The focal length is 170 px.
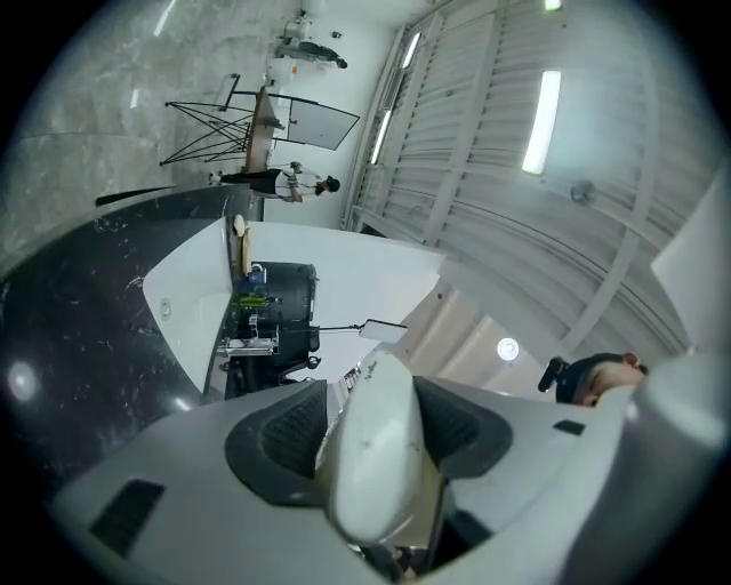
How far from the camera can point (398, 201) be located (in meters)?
3.082

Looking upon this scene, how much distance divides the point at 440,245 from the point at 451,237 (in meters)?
0.211

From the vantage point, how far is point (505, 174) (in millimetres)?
1345

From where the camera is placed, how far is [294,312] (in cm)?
165.5

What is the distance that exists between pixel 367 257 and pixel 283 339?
1.207 m

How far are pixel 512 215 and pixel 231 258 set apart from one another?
2222 millimetres

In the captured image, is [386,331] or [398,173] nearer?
[386,331]

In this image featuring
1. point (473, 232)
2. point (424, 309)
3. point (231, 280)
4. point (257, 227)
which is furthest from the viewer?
point (424, 309)

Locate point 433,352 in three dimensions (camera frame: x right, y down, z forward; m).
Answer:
(2.621, 2.369, 6.621)

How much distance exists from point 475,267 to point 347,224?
139.70 inches

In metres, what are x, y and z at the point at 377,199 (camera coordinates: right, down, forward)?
(0.179, -2.049, 3.434)

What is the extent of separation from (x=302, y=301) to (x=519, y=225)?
7.489 feet

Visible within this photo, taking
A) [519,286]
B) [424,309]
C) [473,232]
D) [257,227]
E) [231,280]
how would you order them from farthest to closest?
[424,309] → [473,232] → [519,286] → [257,227] → [231,280]

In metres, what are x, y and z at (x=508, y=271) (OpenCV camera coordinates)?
(1.399, -0.233, 1.450)

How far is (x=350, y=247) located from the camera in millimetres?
1488

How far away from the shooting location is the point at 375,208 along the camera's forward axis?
11.717ft

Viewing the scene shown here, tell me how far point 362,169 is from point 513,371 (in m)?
6.823

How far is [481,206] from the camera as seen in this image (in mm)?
1670

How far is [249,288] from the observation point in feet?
2.336

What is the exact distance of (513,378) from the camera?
371.7cm

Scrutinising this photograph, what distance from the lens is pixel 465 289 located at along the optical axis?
1682mm

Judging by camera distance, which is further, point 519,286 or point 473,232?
point 473,232

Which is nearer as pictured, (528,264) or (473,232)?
(528,264)
